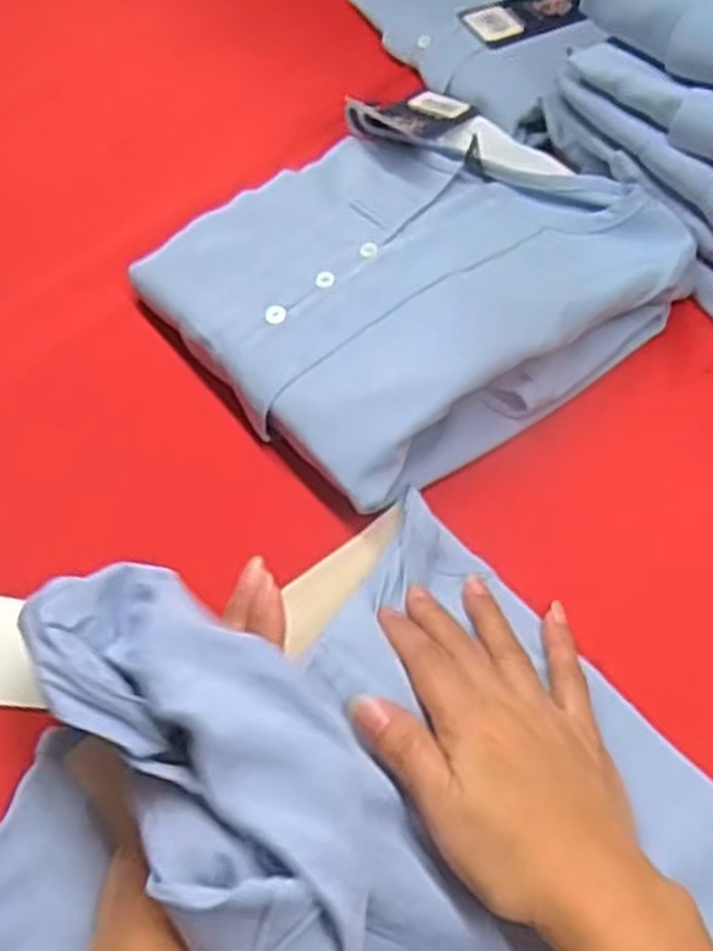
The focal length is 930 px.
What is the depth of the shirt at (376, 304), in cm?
54.7
